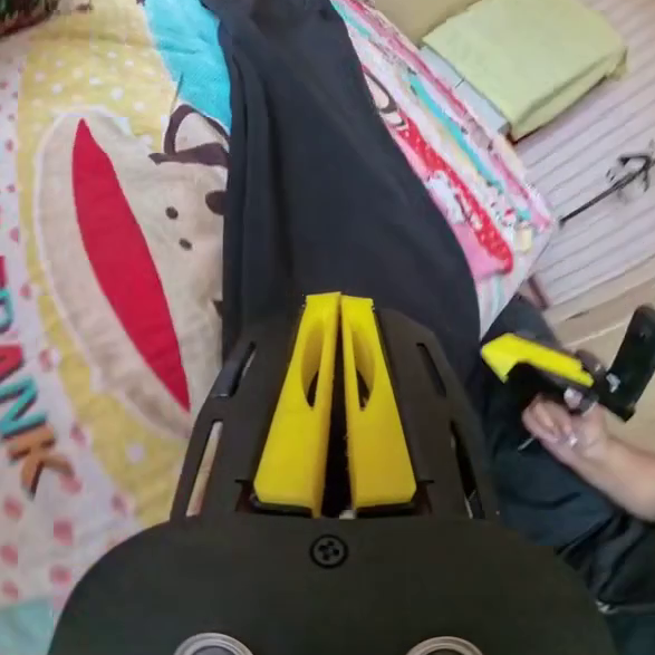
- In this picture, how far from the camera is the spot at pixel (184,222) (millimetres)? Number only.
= 166
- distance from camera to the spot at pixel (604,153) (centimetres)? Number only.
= 153.3
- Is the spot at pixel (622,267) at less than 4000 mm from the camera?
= Yes
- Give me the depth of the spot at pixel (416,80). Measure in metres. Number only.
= 0.753
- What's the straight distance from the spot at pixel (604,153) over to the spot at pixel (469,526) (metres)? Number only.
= 2.819
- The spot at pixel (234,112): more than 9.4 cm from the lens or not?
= Yes
